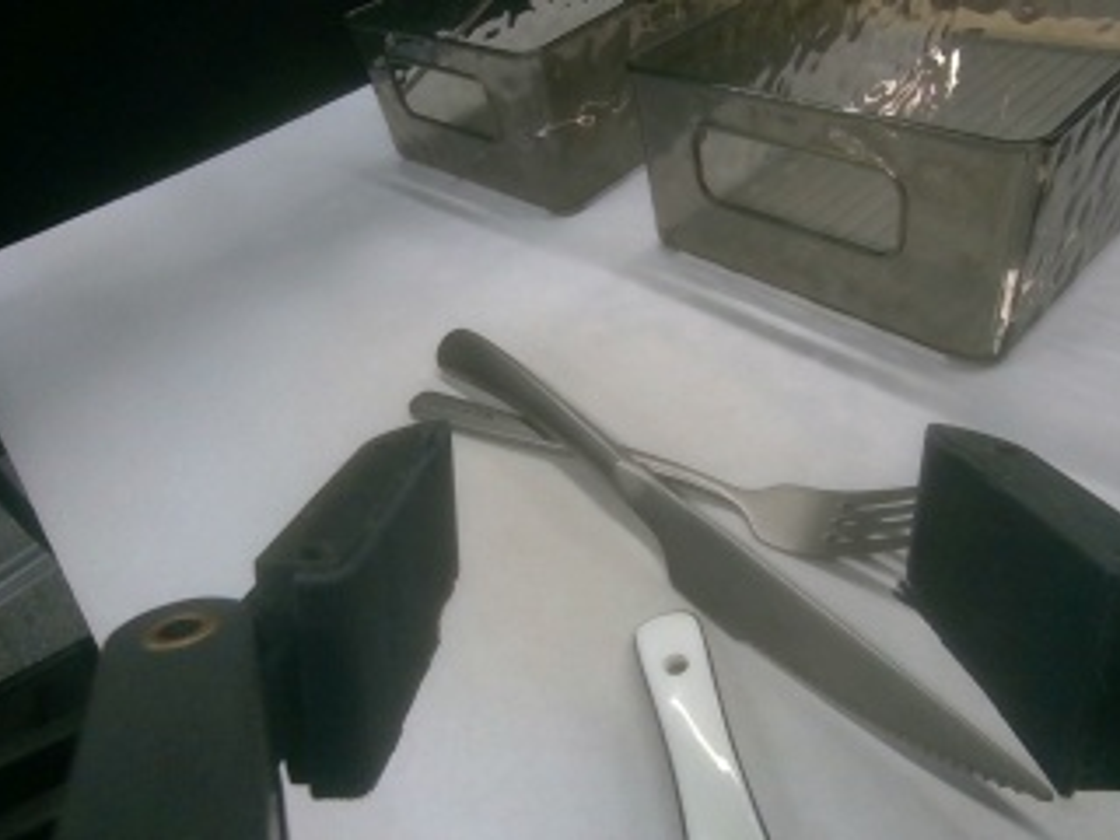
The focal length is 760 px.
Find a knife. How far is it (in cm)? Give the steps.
Pixel: (754, 603)
Opposite edges: (708, 617), (756, 557)
Size in pixels = √((756 − 708)² + (617 − 557)²) = 77 px
Actual size ≈ 2.1 cm
Distance = focal length × actual size / size in pixels = 760 × 2.1 / 77 = 20.7 cm
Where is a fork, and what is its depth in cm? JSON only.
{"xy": [813, 523], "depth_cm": 21.3}
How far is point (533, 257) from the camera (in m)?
0.341
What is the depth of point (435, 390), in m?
0.289
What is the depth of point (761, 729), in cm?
17.8
